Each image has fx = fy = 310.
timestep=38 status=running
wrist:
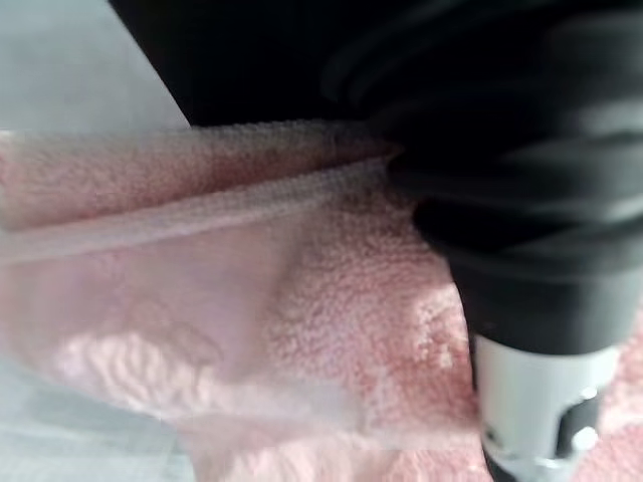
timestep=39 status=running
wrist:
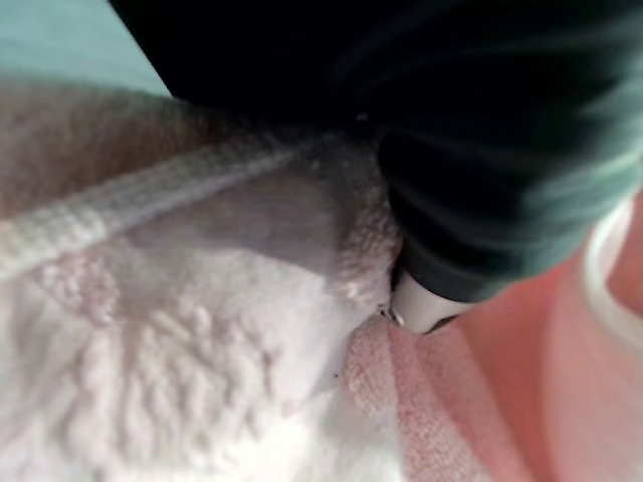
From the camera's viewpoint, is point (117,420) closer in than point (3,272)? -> No.
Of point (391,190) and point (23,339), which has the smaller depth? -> Point (391,190).
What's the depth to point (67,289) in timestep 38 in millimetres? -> 119 millimetres.
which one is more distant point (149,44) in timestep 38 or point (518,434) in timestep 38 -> Point (149,44) in timestep 38.
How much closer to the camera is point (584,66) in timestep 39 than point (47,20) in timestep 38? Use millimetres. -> 64 millimetres.
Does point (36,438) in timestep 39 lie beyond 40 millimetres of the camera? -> Yes.
